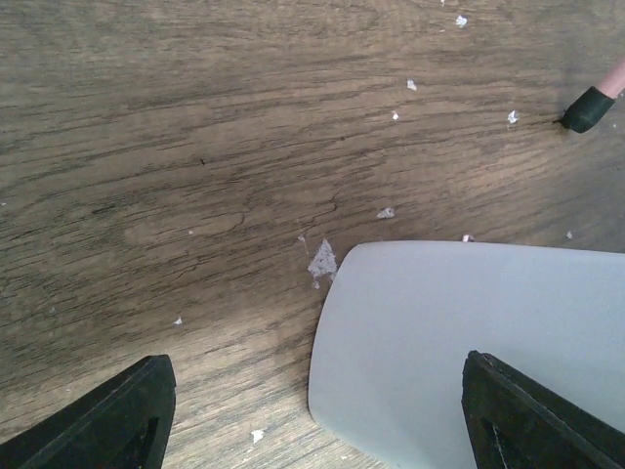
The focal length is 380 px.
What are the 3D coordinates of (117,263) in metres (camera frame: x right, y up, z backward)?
(-0.075, -0.010, -0.144)

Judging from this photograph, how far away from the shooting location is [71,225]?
0.139 meters

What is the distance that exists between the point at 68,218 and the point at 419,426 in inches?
5.53

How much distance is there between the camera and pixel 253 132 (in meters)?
0.171

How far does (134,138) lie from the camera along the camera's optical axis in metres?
0.151

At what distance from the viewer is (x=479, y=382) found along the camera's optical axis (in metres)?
0.085

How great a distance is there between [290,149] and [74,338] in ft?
0.377

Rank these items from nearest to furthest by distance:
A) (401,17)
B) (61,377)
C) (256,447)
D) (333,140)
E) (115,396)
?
(115,396) → (61,377) → (256,447) → (333,140) → (401,17)

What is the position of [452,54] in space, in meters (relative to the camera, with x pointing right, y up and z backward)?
(0.081, 0.109, -0.225)

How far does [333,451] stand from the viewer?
0.168 metres

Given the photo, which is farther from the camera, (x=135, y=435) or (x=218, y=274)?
(x=218, y=274)

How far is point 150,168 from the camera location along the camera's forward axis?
15.2 cm

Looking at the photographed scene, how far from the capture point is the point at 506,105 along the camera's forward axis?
23.8 centimetres

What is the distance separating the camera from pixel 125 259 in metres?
0.145

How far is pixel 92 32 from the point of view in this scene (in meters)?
0.149

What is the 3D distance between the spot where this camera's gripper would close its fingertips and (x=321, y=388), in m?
0.070

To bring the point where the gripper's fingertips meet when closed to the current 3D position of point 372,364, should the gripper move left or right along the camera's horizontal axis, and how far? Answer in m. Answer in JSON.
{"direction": "right", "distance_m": 0.019}

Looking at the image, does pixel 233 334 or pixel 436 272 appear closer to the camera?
pixel 436 272

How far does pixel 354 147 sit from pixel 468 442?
135 mm

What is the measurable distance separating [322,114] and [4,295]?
0.481 ft

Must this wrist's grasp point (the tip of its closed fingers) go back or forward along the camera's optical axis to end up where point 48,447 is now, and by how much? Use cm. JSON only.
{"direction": "back", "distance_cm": 4.1}

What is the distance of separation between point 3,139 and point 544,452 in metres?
0.179

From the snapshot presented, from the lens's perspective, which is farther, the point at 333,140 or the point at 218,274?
the point at 333,140

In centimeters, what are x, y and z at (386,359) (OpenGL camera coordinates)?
(2.4, -4.2, -13.2)

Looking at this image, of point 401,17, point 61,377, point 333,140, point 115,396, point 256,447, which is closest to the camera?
point 115,396

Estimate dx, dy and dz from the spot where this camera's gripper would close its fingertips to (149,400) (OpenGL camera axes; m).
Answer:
(-0.036, 0.000, 0.014)
